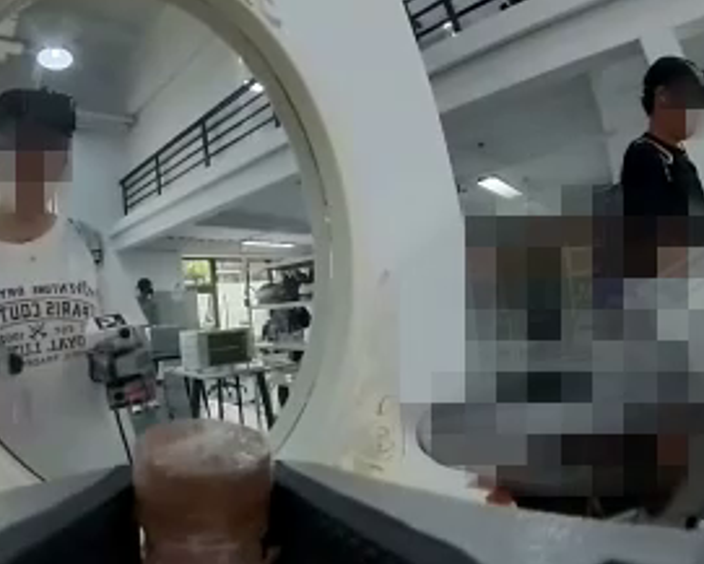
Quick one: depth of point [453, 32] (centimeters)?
293.7 centimeters.
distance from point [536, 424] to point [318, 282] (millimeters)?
371 millimeters.
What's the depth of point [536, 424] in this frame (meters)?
0.181 meters.
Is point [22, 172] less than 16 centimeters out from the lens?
No.
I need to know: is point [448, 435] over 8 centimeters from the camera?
Yes.
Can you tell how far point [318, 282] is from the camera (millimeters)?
523 millimeters.
